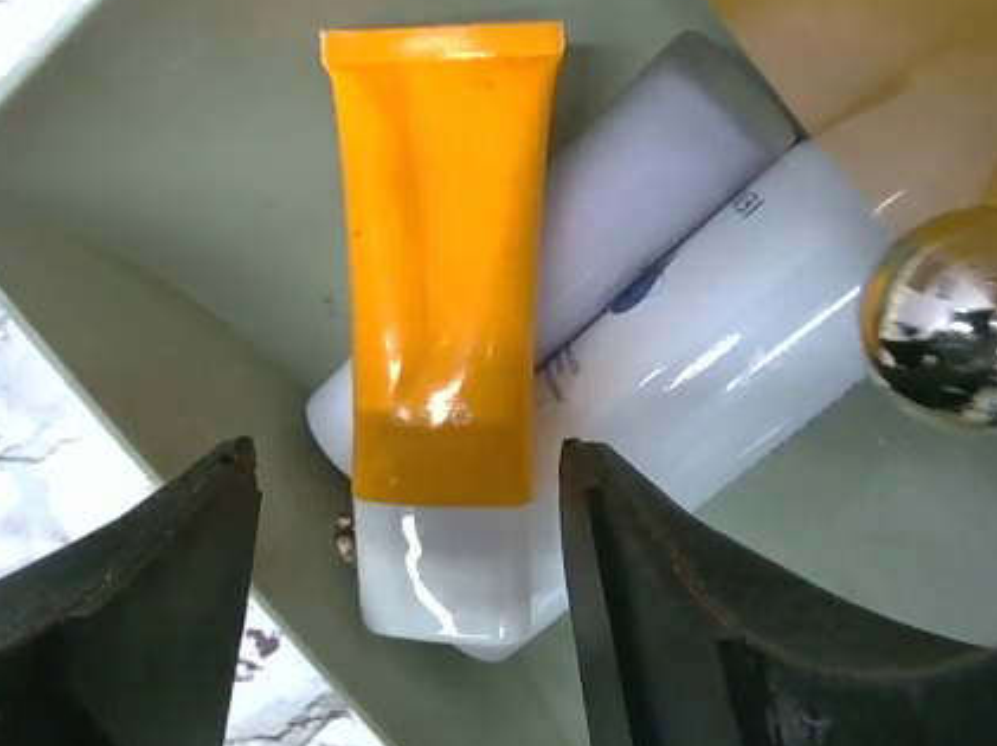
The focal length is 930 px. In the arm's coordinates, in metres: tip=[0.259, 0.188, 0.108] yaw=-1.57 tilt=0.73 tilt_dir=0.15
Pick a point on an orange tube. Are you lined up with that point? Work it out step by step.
Orange tube: pixel (446, 105)
Going straight down, the gripper lands at: (437, 431)
Offset right in the image ≈ 0.002 m
Offset up in the image ≈ 0.060 m
Image right, in the arm's axes = (cos(yaw), sin(yaw)) = (cos(-1.57), sin(-1.57)) = (0.001, -1.000)
Image up, in the arm's axes = (-sin(yaw), cos(yaw)) = (1.000, 0.001)
Move = offset right × image right + offset up × image up = 0.002 × (0.001, -1.000) + 0.060 × (1.000, 0.001) = (0.060, -0.002) m
New position = tip + move = (0.259, 0.188) + (0.060, -0.002) = (0.319, 0.186) m
Distance to move = √(0.060² + (-0.002)²) = 0.060 m
Lined up (within 0.02 m)? 0.060 ≥ 0.02, so no
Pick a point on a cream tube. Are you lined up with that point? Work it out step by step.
Cream tube: pixel (697, 126)
Going straight down, the gripper lands at: (437, 431)
Offset right in the image ≈ 0.049 m
Offset up in the image ≈ 0.056 m
Image right, in the arm's axes = (cos(yaw), sin(yaw)) = (cos(-1.57), sin(-1.57)) = (0.001, -1.000)
Image up, in the arm's axes = (-sin(yaw), cos(yaw)) = (1.000, 0.001)
Move = offset right × image right + offset up × image up = 0.049 × (0.001, -1.000) + 0.056 × (1.000, 0.001) = (0.056, -0.049) m
New position = tip + move = (0.259, 0.188) + (0.056, -0.049) = (0.315, 0.139) m
Distance to move = √(0.056² + (-0.049)²) = 0.074 m
Lined up (within 0.02 m)? 0.074 ≥ 0.02, so no
